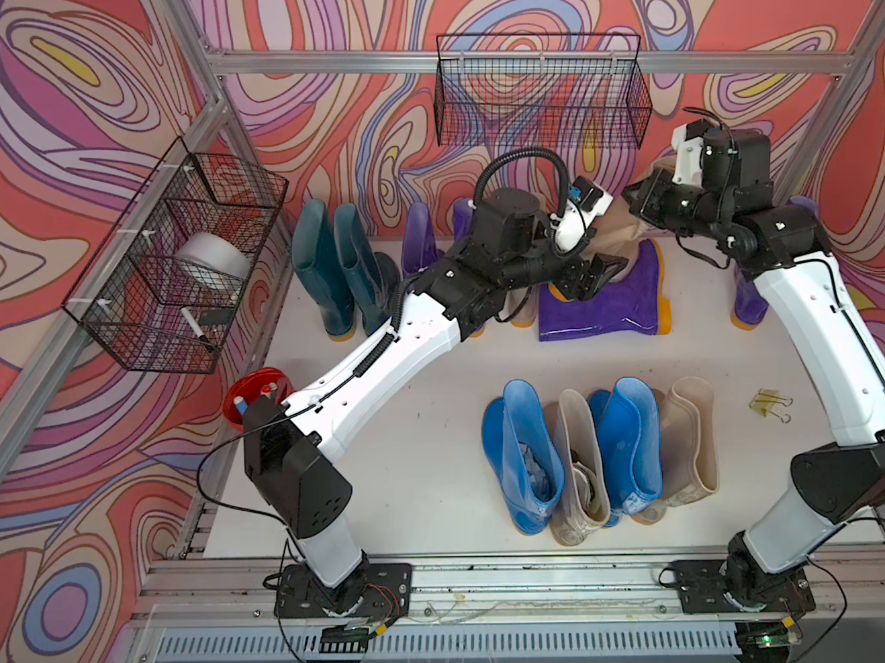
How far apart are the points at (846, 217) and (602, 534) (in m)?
0.72
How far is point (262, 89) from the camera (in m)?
0.96
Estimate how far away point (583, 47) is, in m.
0.93
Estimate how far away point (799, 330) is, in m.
0.49
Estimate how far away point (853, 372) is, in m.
0.45
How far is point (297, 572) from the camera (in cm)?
75.8
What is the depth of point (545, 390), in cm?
67.2
